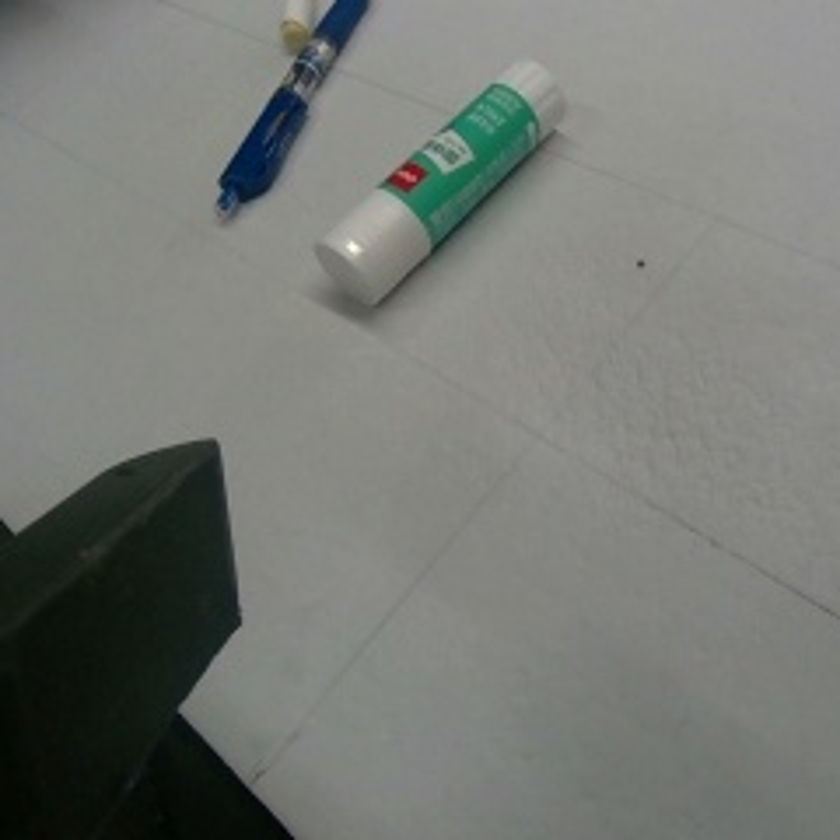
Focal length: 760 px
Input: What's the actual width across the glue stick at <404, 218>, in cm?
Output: 2.4 cm wide.
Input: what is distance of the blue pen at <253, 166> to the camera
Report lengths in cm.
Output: I'd estimate 27.4 cm.
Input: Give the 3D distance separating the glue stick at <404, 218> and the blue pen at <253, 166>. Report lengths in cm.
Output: That's roughly 8.3 cm.
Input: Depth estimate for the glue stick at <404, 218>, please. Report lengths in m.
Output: Depth: 0.228 m.
